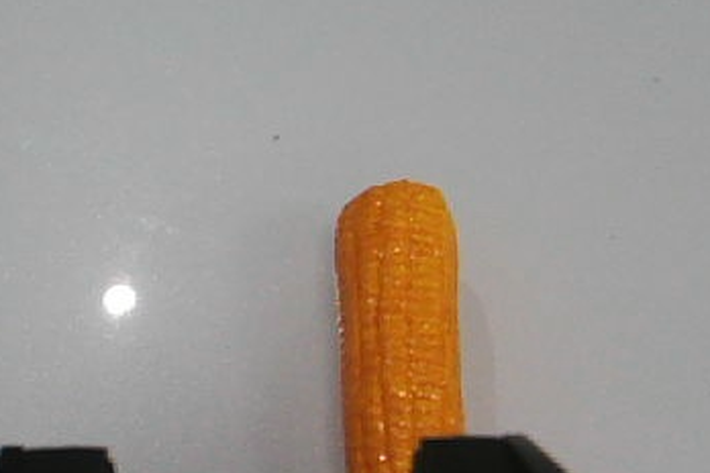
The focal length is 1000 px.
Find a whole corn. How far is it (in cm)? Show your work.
Location: (398, 272)
Opposite edges: (341, 377), (459, 372)
Size in the image = √((459 - 341)² + (377 - 372)²) = 118 px
True size ≈ 3.9 cm
Distance = focal length · true size / size in the image = 1000 · 3.9 / 118 = 33.1 cm
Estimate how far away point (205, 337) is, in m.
0.39
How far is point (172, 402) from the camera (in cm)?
37.2
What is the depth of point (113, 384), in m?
0.38
